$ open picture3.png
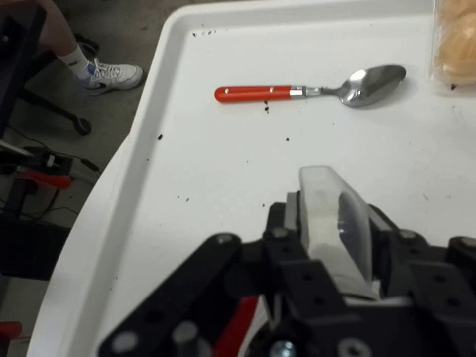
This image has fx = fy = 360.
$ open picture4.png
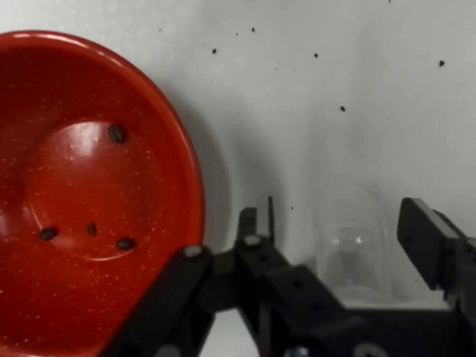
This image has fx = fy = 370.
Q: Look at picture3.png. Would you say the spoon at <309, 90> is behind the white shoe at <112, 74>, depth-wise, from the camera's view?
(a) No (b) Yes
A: a
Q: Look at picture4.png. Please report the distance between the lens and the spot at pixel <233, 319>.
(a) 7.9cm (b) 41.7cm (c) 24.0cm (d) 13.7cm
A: c
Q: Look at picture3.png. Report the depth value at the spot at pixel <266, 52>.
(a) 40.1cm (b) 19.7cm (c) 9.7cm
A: a
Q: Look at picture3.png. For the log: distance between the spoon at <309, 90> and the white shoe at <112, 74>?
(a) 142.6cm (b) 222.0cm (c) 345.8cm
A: a
